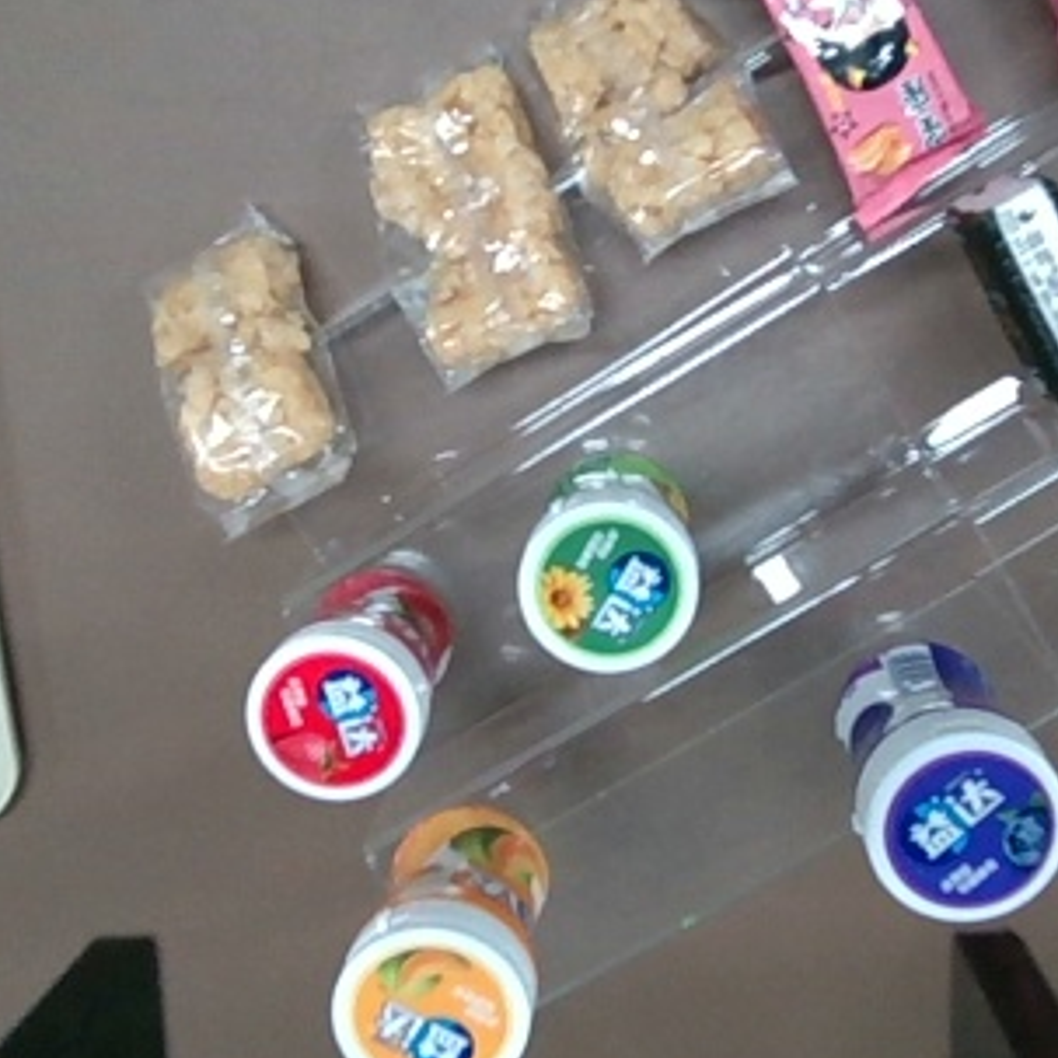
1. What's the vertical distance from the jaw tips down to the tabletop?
16.6 inches
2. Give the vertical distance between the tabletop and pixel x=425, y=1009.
9.2 inches
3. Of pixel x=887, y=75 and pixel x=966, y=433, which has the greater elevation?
pixel x=887, y=75
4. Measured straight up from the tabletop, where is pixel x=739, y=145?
2.2 inches
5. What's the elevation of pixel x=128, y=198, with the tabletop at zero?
0.0 inches
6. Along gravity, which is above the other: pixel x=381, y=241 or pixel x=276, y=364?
pixel x=276, y=364
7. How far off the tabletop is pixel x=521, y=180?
1.8 inches
